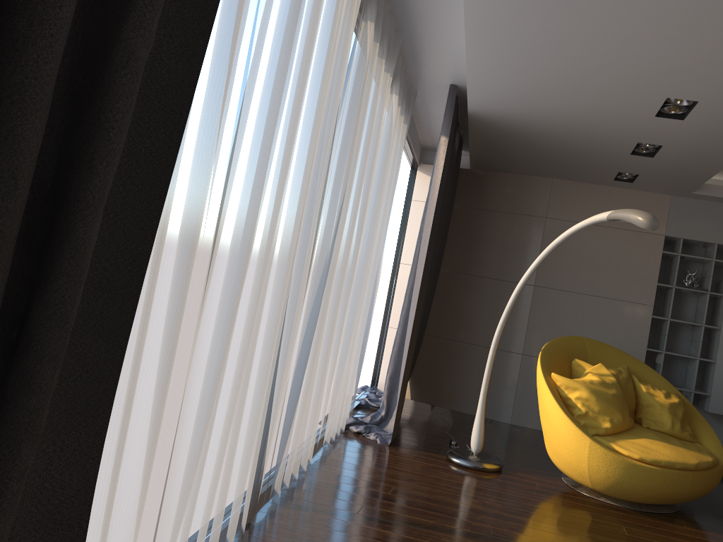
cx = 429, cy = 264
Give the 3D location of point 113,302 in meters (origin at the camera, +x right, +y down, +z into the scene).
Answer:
(-0.54, 0.06, 1.05)

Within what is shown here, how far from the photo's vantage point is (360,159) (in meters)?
3.51

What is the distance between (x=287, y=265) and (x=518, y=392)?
421cm

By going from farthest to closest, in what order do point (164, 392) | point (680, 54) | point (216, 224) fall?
point (680, 54), point (216, 224), point (164, 392)

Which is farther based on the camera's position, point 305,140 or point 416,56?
point 416,56

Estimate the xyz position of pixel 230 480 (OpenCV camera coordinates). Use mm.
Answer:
(-716, 776, 2228)

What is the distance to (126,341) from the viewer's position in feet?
3.49

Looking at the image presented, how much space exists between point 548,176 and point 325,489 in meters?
4.03

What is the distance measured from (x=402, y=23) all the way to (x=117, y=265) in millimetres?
3081

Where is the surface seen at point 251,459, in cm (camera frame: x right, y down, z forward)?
(-72, 78, 250)

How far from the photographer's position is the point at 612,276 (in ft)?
20.0

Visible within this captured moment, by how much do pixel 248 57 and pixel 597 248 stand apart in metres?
4.92

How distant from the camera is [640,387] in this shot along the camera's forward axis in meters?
4.59

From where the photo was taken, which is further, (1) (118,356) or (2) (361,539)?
(2) (361,539)

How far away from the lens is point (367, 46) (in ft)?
10.1

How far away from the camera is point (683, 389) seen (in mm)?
5928

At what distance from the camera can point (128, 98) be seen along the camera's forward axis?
2.96 feet

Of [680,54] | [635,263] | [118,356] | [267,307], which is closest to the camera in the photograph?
[118,356]

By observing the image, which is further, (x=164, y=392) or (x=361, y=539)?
(x=361, y=539)

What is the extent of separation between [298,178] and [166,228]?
0.98 metres

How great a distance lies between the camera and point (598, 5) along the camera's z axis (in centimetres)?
275

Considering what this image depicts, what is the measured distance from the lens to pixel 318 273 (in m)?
2.99

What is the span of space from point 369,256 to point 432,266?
1.37m
